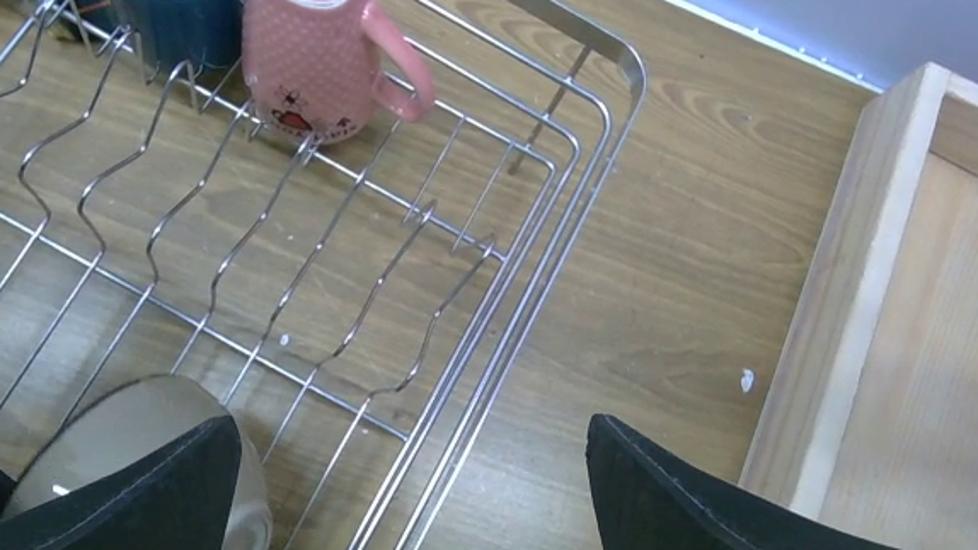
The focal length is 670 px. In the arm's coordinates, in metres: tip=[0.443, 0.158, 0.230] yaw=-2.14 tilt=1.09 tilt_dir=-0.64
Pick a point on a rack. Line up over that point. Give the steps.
Rack: at (101, 225)
Going straight down, the gripper lands at: (371, 468)
Error right in the picture ≈ -0.147 m
Error up in the picture ≈ 0.127 m
Picture right, in the arm's axes = (cos(yaw), sin(yaw)) = (cos(-2.14), sin(-2.14)) = (-0.539, -0.842)
Picture up, in the arm's axes = (-sin(yaw), cos(yaw)) = (0.842, -0.539)
Move = error right × picture right + error up × picture up = -0.147 × (-0.539, -0.842) + 0.127 × (0.842, -0.539) = (0.186, 0.055) m
Goal = tip + move = (0.443, 0.158) + (0.186, 0.055) = (0.629, 0.213) m
Distance to move = √(0.186² + 0.055²) = 0.194 m
Already lined up (within 0.02 m)? 0.194 ≥ 0.02, so no
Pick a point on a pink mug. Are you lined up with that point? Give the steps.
Pink mug: at (317, 29)
Going straight down, the gripper lands at: (371, 468)
Error right in the picture ≈ -0.030 m
Error up in the picture ≈ 0.173 m
Picture right, in the arm's axes = (cos(yaw), sin(yaw)) = (cos(-2.14), sin(-2.14)) = (-0.539, -0.842)
Picture up, in the arm's axes = (-sin(yaw), cos(yaw)) = (0.842, -0.539)
Move = error right × picture right + error up × picture up = -0.030 × (-0.539, -0.842) + 0.173 × (0.842, -0.539) = (0.162, -0.068) m
Goal = tip + move = (0.443, 0.158) + (0.162, -0.068) = (0.605, 0.090) m
Distance to move = √(0.162² + (-0.068)²) = 0.176 m
Lined up (within 0.02 m)? 0.176 ≥ 0.02, so no
